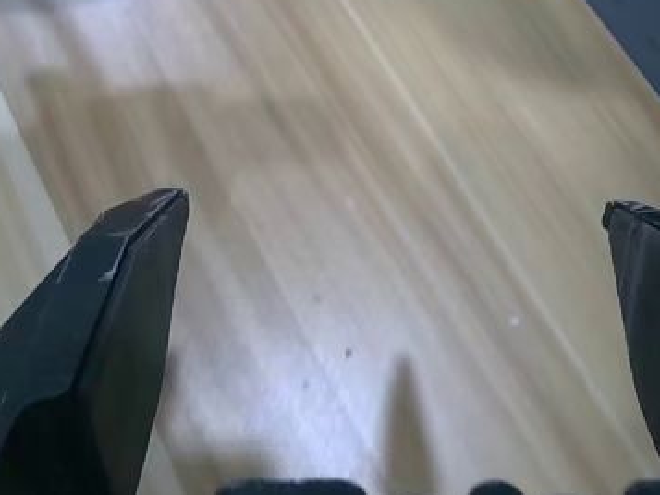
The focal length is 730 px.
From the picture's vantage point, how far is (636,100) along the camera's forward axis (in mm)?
292

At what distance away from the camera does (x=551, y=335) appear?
0.855ft

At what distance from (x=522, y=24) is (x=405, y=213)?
0.327ft

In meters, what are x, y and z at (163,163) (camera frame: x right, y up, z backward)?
(-0.060, 0.031, -0.265)

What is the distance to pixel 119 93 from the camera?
27.2 cm

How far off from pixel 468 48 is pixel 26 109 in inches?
6.77

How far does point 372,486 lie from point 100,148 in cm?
14.9

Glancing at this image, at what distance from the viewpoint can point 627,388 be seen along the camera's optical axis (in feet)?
0.84

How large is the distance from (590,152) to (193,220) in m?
0.15

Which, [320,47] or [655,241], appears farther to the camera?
[320,47]

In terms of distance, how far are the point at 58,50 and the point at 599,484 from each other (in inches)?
9.72

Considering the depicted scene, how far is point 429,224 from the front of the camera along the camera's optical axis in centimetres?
26.8

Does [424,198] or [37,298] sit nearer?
[37,298]

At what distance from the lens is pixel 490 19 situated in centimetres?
29.8

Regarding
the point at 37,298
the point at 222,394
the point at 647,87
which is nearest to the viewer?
the point at 37,298

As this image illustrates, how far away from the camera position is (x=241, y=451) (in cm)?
23.9

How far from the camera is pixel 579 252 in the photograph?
270mm

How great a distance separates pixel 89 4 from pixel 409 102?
13.1 centimetres

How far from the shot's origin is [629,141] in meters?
0.29

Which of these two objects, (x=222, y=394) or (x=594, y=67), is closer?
(x=222, y=394)

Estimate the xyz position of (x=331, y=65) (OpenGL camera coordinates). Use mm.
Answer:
(1, 72, -284)

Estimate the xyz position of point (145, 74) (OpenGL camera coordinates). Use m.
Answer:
(-0.070, 0.066, -0.275)

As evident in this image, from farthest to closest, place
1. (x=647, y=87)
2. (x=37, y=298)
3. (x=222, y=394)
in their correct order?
(x=647, y=87) > (x=222, y=394) > (x=37, y=298)
